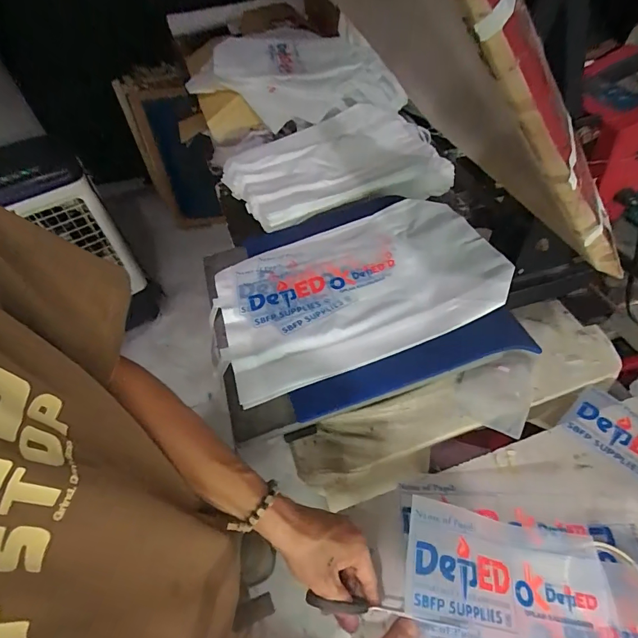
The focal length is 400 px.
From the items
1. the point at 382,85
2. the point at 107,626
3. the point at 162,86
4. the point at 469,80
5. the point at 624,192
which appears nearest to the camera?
the point at 107,626

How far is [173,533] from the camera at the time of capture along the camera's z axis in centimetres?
33.7

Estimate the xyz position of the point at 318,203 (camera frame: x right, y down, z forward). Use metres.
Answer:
(-0.001, -0.226, 0.780)

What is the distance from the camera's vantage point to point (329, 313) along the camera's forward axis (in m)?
0.602

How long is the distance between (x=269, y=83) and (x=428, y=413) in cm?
96.1

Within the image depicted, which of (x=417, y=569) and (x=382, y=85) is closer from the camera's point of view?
(x=417, y=569)

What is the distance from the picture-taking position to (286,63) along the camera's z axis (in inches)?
44.01

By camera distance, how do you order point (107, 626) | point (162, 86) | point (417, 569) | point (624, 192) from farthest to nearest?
point (162, 86) → point (624, 192) → point (417, 569) → point (107, 626)

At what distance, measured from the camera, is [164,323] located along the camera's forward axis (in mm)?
1787

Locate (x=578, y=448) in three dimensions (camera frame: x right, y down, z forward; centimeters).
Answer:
(37.2, 18.6, 57.2)

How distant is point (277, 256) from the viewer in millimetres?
684

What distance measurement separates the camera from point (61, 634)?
0.230 metres

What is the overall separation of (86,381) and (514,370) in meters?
0.603

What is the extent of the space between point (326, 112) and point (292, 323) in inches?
26.95

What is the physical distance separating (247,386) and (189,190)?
1428 mm

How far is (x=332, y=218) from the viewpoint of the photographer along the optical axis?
76.4 cm

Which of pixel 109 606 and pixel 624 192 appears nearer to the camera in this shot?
pixel 109 606

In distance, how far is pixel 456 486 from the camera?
55.7 centimetres

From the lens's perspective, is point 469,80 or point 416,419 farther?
point 416,419

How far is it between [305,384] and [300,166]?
0.533m

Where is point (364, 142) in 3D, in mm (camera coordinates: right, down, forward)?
(110, -423, 956)

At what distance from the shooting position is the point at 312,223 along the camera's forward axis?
76.5 cm

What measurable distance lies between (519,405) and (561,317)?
0.210 meters
